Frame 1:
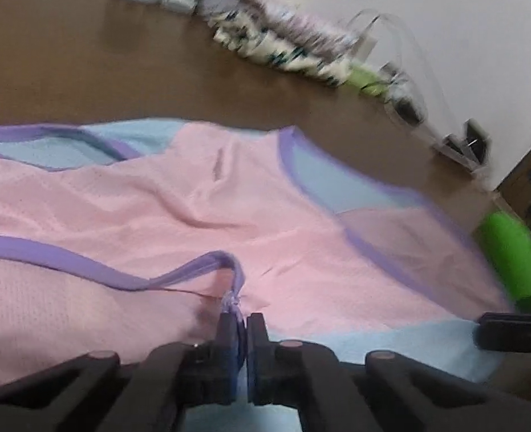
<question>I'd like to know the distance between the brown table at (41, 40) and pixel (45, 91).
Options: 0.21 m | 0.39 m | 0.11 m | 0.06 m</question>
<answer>0.11 m</answer>
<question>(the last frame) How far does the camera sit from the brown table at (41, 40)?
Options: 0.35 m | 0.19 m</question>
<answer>0.35 m</answer>
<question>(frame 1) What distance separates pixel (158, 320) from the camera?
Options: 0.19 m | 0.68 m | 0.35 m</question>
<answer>0.19 m</answer>
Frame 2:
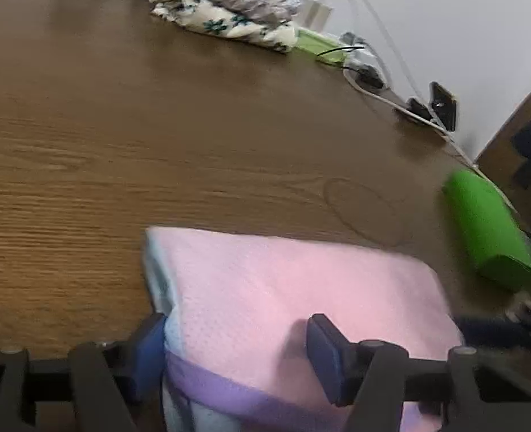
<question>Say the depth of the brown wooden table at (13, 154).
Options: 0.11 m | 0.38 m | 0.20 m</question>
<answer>0.20 m</answer>
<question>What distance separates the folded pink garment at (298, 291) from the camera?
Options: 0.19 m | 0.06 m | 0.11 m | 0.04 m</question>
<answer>0.19 m</answer>
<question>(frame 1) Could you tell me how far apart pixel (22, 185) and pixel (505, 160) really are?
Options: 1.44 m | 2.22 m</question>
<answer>1.44 m</answer>
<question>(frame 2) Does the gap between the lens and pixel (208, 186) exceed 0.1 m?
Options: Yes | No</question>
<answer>Yes</answer>
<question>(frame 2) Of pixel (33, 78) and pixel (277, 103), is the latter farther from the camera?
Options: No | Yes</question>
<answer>Yes</answer>
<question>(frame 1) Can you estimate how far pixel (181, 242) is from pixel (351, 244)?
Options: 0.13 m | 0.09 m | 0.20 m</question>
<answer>0.13 m</answer>
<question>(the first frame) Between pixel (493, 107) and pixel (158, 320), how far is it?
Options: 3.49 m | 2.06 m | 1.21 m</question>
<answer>1.21 m</answer>
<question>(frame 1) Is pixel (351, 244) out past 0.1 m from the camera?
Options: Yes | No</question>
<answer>Yes</answer>
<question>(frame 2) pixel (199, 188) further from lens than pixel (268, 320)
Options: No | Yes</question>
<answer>Yes</answer>
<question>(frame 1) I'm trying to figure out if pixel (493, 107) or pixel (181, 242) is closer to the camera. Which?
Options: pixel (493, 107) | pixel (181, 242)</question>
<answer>pixel (181, 242)</answer>
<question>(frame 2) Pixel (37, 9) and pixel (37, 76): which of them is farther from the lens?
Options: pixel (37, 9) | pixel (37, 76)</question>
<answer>pixel (37, 9)</answer>
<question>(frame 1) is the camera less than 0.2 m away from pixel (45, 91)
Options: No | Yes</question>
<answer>No</answer>
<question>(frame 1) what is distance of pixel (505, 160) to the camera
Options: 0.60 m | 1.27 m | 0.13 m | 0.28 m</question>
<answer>1.27 m</answer>
